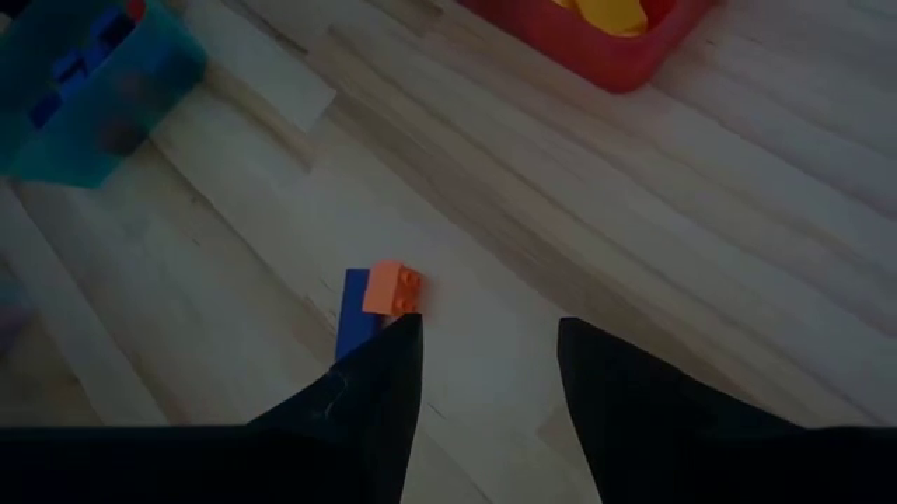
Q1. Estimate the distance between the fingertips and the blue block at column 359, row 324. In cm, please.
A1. Roughly 19.6 centimetres.

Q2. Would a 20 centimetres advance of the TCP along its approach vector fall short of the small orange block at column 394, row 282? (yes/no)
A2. no

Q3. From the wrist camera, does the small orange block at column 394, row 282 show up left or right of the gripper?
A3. It's left for the small orange block at column 394, row 282.

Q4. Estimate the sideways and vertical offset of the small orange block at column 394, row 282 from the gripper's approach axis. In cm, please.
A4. The gripper should go 4.5 centimetres to the left and 5.5 centimetres down.

